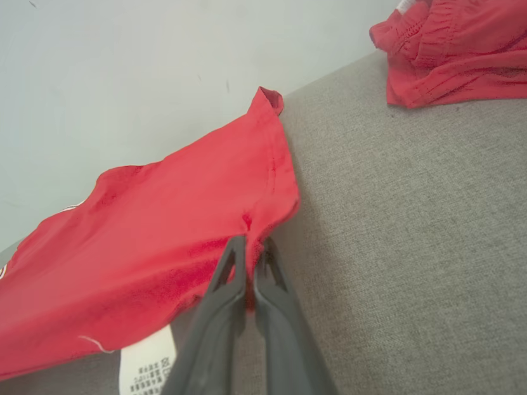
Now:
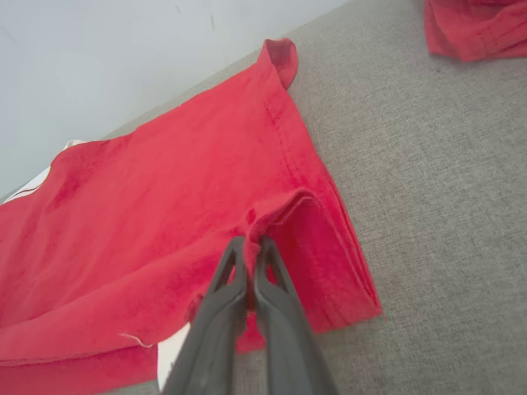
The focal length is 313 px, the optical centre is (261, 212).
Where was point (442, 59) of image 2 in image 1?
[396, 108]
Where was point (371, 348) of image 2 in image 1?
[329, 308]
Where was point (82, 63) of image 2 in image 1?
[121, 120]
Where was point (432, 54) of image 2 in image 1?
[389, 105]
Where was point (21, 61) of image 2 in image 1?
[71, 119]
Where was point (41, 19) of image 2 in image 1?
[91, 86]
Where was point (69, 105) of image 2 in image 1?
[105, 155]
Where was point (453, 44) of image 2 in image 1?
[399, 96]
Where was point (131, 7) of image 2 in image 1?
[164, 77]
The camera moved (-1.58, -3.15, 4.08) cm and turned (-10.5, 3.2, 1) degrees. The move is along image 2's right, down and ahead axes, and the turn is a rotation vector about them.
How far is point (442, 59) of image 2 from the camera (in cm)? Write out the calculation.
Same point in image 1: (396, 108)
Lens distortion: small
Corrected for the turn = (396, 108) rotated by (10.5, -3.2, -1) degrees = (383, 40)
Disparity in x = 383 − 442 = -59 px
Pixels from centre = 383 − 261 = 122 px
Depth = (focal length × move right − pixels from centre × move ahead) / disparity = (313 × (-1.58) − 122 × 4.08) / (-59) = (-494.54 − 497.76) / (-59) = -992.3 / (-59) = 16.8 cm
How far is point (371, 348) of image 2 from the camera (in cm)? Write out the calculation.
Same point in image 1: (329, 308)
Lens distortion: small
Corrected for the turn = (329, 308) rotated by (10.5, -3.2, -1) degrees = (310, 246)
Disparity in y = 246 − 348 = -102 px
Pixels from centre = 246 − 212 = 34 px
Depth = (focal length × move down − pixels from centre × move ahead) / disparity = (313 × (-3.15) − 34 × 4.08) / (-102) = (-985.95 − 138.72) / (-102) = -1124.67 / (-102) = 11.0 cm
